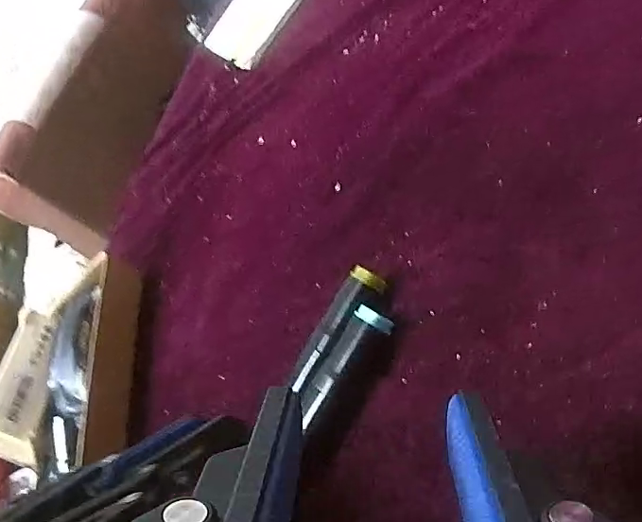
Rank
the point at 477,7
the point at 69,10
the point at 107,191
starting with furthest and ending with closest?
the point at 69,10 > the point at 107,191 > the point at 477,7

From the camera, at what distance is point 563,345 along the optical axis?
0.163m

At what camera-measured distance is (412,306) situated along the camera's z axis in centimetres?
22.1

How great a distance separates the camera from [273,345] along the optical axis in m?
0.279

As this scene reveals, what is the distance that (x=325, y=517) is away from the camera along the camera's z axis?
204mm

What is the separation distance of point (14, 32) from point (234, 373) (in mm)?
2496

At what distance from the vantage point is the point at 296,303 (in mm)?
281

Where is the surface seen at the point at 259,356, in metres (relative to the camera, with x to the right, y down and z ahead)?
(-0.031, 0.048, 0.285)

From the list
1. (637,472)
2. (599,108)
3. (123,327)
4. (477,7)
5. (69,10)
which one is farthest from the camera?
(69,10)

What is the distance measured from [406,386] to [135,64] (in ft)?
5.292

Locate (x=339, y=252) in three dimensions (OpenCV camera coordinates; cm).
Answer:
(0.9, -0.4, 27.3)

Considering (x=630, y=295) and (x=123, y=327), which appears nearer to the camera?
(x=630, y=295)

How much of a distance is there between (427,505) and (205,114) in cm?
43.7

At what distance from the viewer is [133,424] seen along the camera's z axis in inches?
14.26

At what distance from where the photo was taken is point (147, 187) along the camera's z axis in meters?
0.553

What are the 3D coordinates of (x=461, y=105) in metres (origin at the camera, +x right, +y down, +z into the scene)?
(0.063, -0.071, 0.251)

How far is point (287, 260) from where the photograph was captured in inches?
11.99

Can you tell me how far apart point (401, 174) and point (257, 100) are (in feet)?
0.714

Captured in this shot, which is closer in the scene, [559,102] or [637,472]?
[637,472]

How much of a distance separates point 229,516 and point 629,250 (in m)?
0.139

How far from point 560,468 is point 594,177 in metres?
0.097

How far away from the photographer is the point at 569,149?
193 mm
